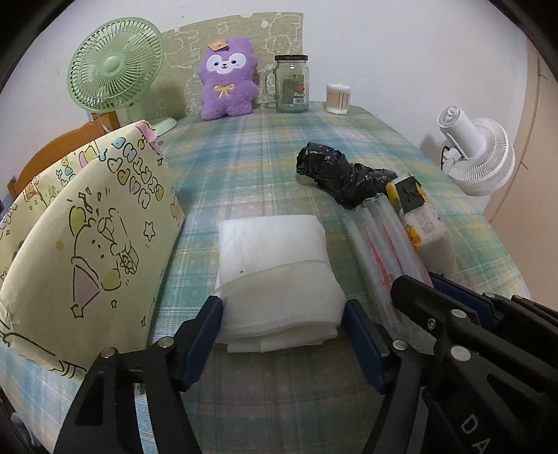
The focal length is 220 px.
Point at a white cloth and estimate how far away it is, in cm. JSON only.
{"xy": [281, 295], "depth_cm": 10.3}
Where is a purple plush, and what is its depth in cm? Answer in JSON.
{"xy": [225, 71], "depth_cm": 34.4}
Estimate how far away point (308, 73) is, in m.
0.360
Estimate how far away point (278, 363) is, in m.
0.104
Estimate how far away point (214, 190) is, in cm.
21.1
